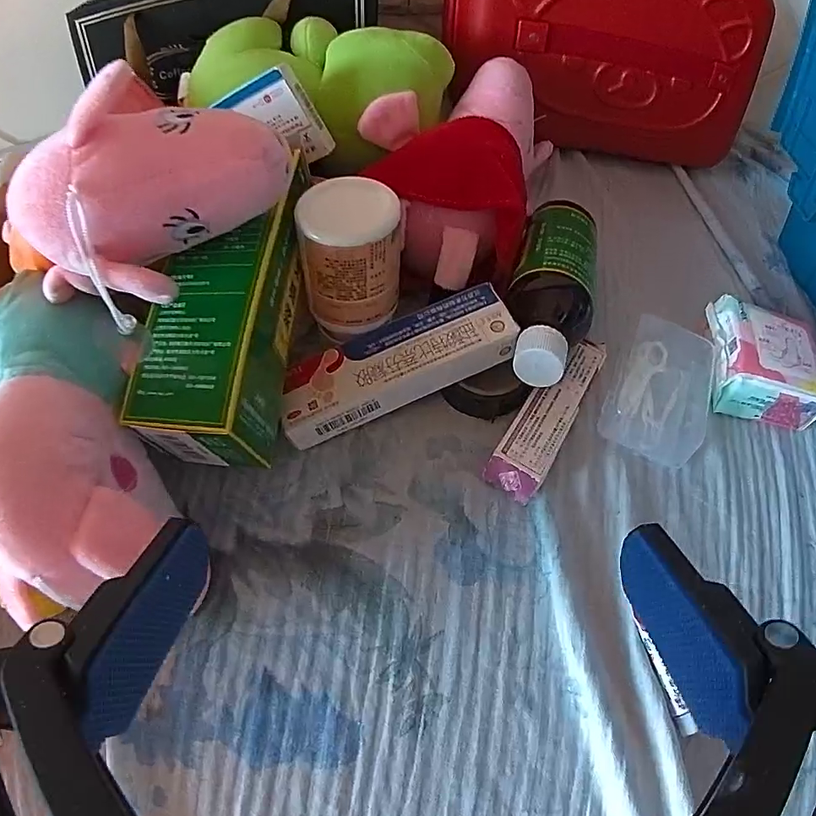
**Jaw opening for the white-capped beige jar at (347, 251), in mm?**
approximately 48 millimetres

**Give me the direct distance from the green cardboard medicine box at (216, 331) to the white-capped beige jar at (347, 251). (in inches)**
approximately 2.7 inches

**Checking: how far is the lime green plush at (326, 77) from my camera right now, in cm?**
approximately 31.4 centimetres

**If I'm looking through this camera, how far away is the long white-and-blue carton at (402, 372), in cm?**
approximately 26.7 centimetres

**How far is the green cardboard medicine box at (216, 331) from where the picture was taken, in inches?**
approximately 8.0 inches

